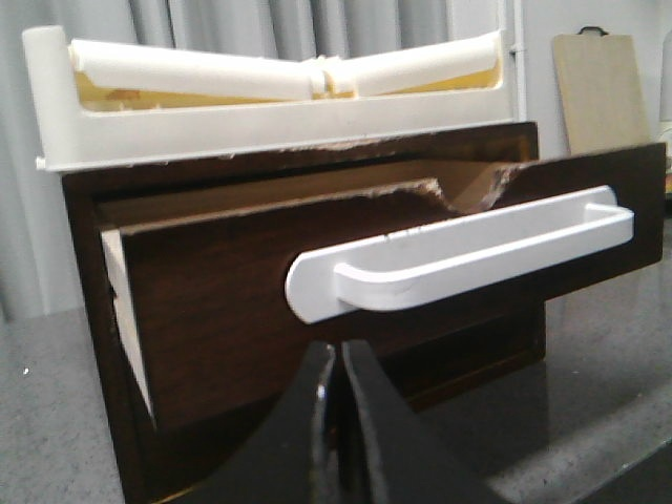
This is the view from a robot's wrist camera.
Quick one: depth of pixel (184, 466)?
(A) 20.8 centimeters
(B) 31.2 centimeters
B
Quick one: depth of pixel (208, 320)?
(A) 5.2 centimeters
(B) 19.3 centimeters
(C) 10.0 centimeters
B
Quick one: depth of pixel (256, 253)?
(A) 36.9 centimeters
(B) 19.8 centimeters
B
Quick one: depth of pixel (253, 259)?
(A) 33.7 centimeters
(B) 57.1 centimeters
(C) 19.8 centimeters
C
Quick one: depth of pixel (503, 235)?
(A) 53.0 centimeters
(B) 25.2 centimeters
B
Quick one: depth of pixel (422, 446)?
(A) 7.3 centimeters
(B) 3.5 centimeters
A
